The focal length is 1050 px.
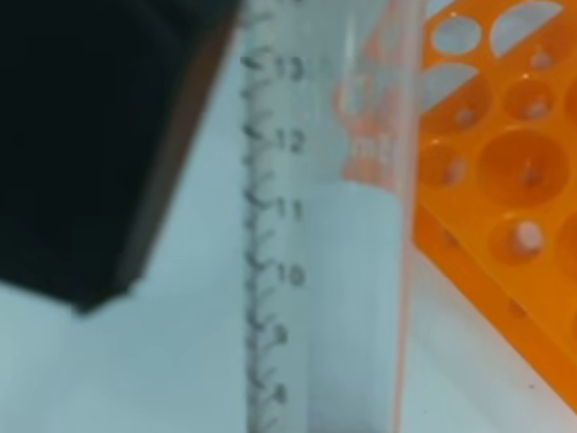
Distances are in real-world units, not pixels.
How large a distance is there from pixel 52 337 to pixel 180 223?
0.214 feet

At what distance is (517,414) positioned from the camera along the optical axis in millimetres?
351

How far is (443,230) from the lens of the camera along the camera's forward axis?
350mm

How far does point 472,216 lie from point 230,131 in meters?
0.132

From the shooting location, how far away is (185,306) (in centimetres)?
39.4

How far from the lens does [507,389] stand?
356mm

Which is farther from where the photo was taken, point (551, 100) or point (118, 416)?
point (118, 416)

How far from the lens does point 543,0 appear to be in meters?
0.347

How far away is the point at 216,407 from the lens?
373mm

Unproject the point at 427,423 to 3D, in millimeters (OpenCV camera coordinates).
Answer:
(47, 71, 356)

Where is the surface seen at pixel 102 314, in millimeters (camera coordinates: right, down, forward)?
(-71, 38, 400)

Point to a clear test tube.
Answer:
(325, 233)

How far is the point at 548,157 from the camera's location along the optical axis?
0.331 m

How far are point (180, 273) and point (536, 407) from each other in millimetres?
140

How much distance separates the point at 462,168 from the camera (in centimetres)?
33.5

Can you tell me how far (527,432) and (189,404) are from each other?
4.66 inches

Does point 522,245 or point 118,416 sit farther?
point 118,416
